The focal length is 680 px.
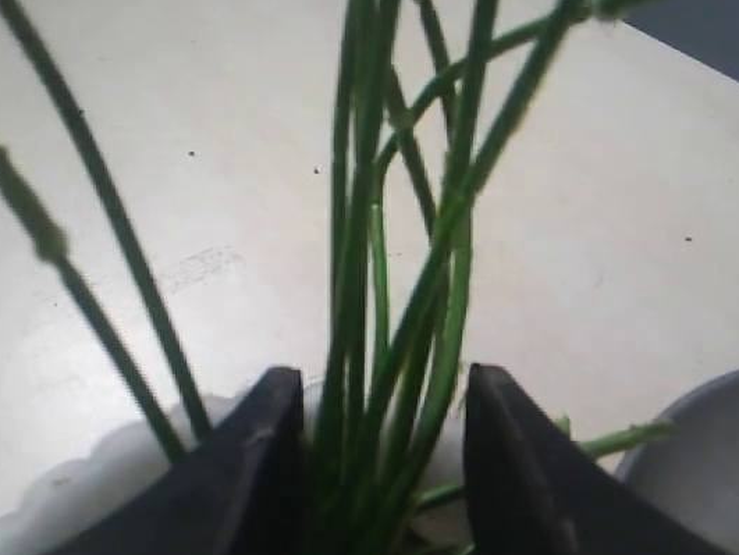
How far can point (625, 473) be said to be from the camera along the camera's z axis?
0.203 meters

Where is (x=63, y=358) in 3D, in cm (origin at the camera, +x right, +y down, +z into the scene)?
(-10.6, 2.8, 24.5)

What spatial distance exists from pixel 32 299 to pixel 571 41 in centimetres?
37.6

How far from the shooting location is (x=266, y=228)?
30.2 centimetres

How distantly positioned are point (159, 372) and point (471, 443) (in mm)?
156

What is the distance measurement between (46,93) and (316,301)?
0.221 metres

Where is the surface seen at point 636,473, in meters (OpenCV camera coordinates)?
(0.078, 0.057, 0.203)

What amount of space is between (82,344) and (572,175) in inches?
9.30

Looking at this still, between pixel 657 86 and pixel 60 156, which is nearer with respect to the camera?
pixel 60 156

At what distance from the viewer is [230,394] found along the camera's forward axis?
0.237 m

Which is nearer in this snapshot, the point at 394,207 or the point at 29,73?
the point at 394,207

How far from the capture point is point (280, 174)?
33.3 cm

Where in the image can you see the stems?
[382, 381]

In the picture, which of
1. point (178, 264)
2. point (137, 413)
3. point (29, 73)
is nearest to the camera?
point (137, 413)

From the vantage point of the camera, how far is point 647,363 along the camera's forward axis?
254 mm

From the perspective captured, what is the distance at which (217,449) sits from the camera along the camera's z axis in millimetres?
89

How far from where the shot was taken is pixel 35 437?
222 millimetres

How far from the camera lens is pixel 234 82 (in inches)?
15.75
